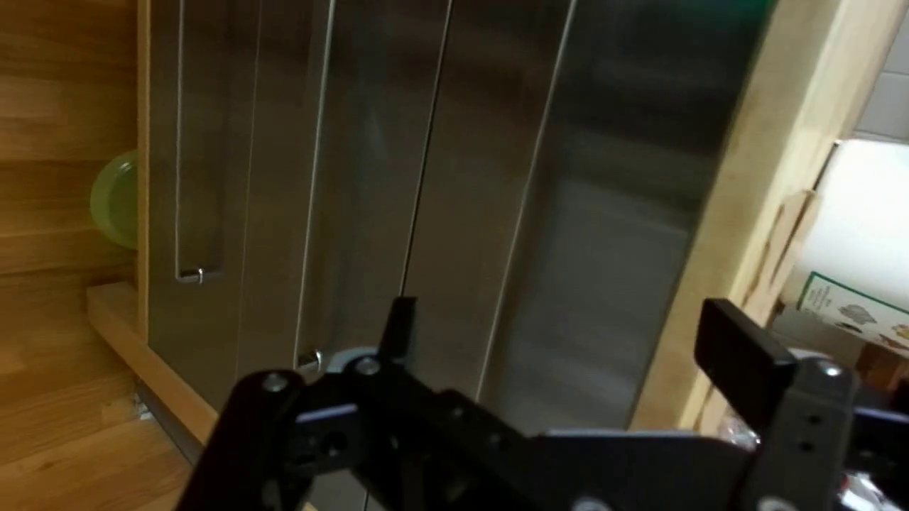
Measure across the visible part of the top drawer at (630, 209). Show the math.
True size ≈ 9.4 cm
Edge pixels: (534, 177), (694, 231)
Size in pixels = √((694 - 534)² + (231 - 177)²) = 169 px
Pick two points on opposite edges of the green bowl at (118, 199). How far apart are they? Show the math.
True size ≈ 13.9 cm
Edge pixels: (113, 158), (113, 243)
Size in pixels = 243 - 158 = 85 px
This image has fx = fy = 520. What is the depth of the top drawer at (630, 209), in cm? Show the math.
Distance = focal length × true size / size in pixels = 520 × 9.4 / 169 = 28.9 cm
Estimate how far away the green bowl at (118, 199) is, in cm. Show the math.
Distance = focal length × true size / size in pixels = 520 × 13.9 / 85 = 85.0 cm
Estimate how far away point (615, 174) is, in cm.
27.8
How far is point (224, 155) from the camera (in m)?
0.550
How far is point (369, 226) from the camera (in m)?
0.417
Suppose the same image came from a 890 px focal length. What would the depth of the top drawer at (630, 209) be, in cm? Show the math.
Distance = focal length × true size / size in pixels = 890 × 9.4 / 169 = 49.5 cm
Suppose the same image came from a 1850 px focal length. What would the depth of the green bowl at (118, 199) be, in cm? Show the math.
Distance = focal length × true size / size in pixels = 1850 × 13.9 / 85 = 302.5 cm
